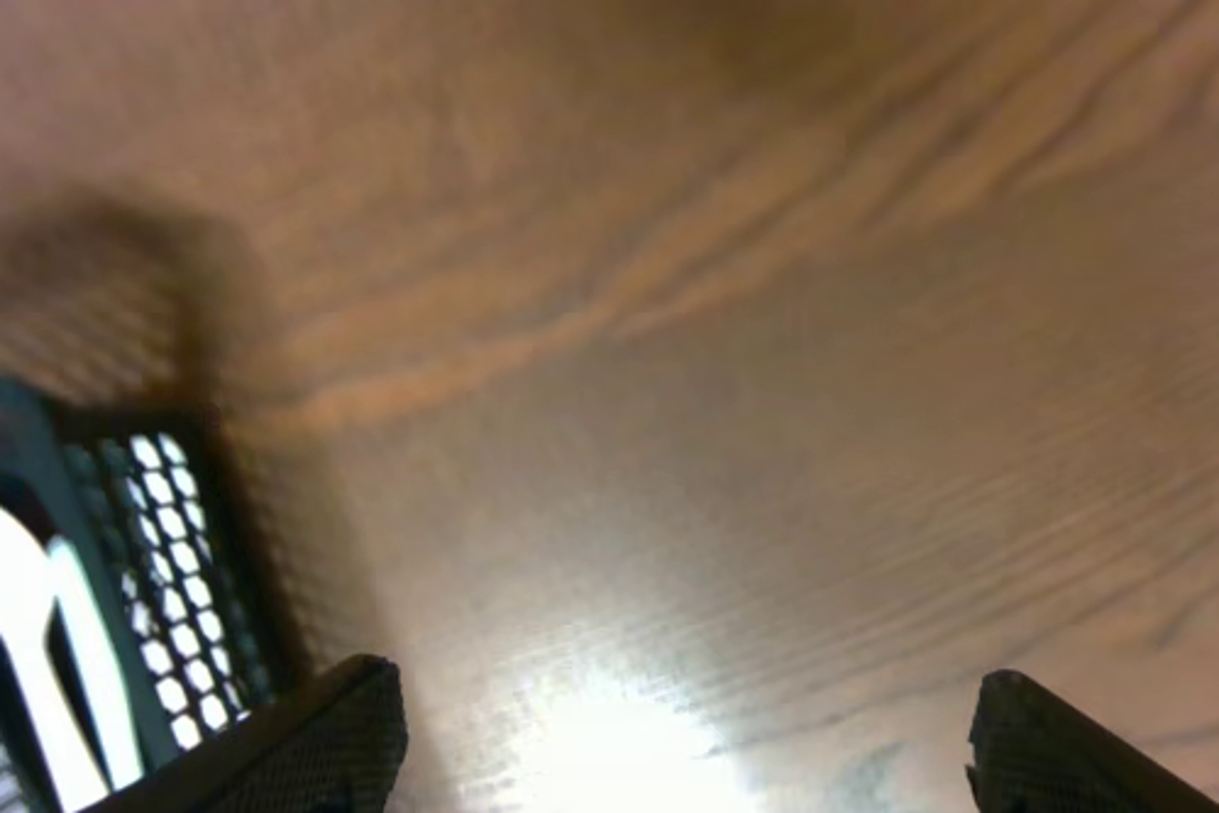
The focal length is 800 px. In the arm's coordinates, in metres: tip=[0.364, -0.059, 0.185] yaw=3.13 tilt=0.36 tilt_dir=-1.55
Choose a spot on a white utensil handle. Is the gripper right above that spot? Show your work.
White utensil handle: pixel (72, 770)
Spot straight below the gripper: (691, 495)
Offset right in the picture ≈ -0.233 m
Offset up in the picture ≈ -0.104 m
Picture right, in the arm's axes = (cos(yaw), sin(yaw)) = (cos(3.13), sin(3.13)) = (-1.000, 0.012)
Picture up, in the arm's axes = (-sin(yaw), cos(yaw)) = (-0.012, -1.000)
Move = offset right × picture right + offset up × picture up = -0.233 × (-1.000, 0.012) + (-0.104) × (-0.012, -1.000) = (0.234, 0.101) m
New position = tip + move = (0.364, -0.059) + (0.234, 0.101) = (0.598, 0.042) m
Distance to move = √(0.234² + 0.101²) = 0.255 m
Lined up (within 0.02 m)? 0.255 ≥ 0.02, so no
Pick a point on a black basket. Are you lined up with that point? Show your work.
Black basket: pixel (106, 477)
Spot straight below the gripper: (691, 495)
Offset right in the picture ≈ -0.173 m
Offset up in the picture ≈ 0.014 m
Picture right, in the arm's axes = (cos(yaw), sin(yaw)) = (cos(3.13), sin(3.13)) = (-1.000, 0.012)
Picture up, in the arm's axes = (-sin(yaw), cos(yaw)) = (-0.012, -1.000)
Move = offset right × picture right + offset up × picture up = -0.173 × (-1.000, 0.012) + 0.014 × (-0.012, -1.000) = (0.173, -0.016) m
New position = tip + move = (0.364, -0.059) + (0.173, -0.016) = (0.537, -0.075) m
Distance to move = √(0.173² + (-0.016)²) = 0.174 m
Lined up (within 0.02 m)? 0.174 ≥ 0.02, so no
